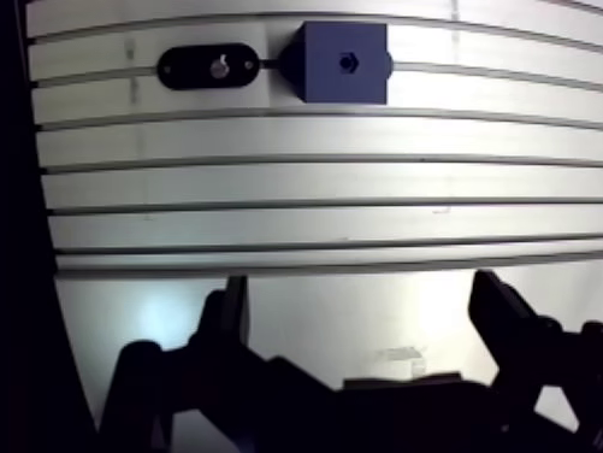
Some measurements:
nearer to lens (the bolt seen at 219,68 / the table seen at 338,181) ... the bolt
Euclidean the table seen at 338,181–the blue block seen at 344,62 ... 0.141 m
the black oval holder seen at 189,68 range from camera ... 0.432 m
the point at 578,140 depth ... 0.501 m
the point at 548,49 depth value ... 0.461 m
